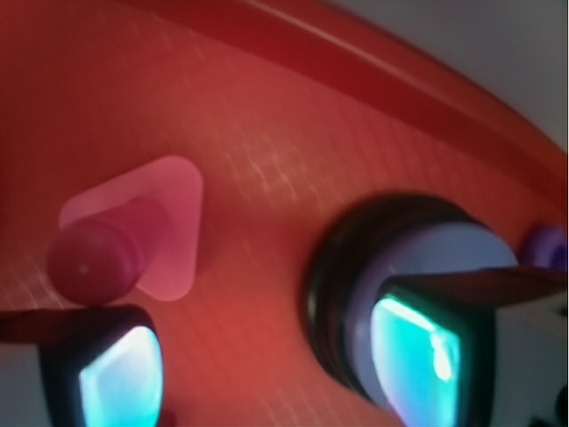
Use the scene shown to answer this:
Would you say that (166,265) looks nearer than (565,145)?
Yes

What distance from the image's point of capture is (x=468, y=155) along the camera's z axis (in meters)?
0.12

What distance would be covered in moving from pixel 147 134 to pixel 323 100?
0.06 m

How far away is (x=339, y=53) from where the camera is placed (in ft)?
0.31

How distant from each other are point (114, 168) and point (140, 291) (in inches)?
1.70

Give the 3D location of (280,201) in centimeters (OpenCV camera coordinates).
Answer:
(0.4, -0.6, 10.8)

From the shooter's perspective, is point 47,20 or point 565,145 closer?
point 47,20

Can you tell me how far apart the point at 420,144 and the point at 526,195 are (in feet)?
0.22

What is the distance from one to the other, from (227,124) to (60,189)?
59 millimetres

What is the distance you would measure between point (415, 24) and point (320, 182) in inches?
2.86

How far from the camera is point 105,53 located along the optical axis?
9.0cm

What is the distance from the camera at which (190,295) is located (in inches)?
4.18

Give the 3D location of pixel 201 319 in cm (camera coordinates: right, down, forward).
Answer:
(-2.6, 3.8, 10.8)

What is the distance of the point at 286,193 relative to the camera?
0.353ft

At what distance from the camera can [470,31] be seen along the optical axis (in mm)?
112

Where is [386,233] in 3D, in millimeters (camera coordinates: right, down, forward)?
(37, 5, 92)

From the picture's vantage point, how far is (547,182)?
126mm

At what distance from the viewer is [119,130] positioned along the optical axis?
0.09 metres

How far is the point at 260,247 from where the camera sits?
0.356ft

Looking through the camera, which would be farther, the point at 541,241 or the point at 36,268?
the point at 541,241

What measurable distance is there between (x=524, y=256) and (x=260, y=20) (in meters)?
0.15
